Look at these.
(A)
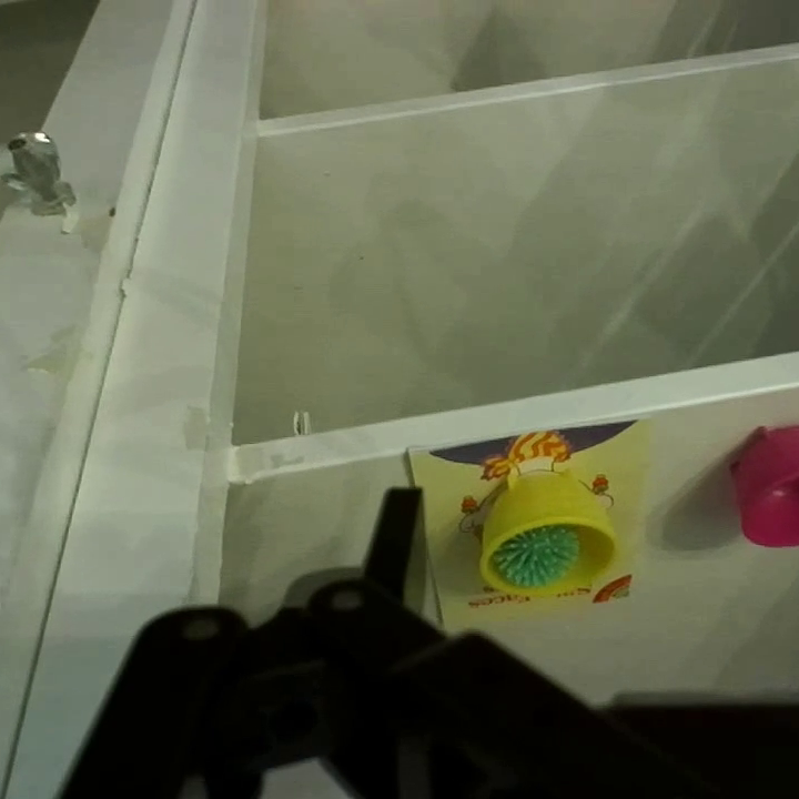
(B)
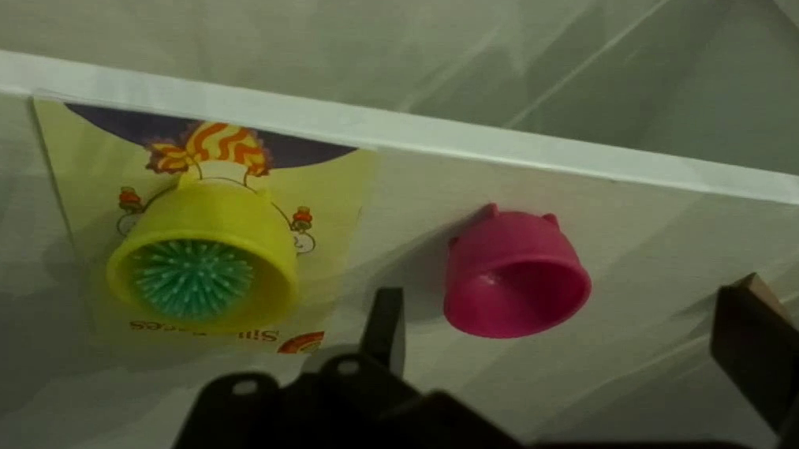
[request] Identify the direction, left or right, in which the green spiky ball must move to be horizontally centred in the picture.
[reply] right
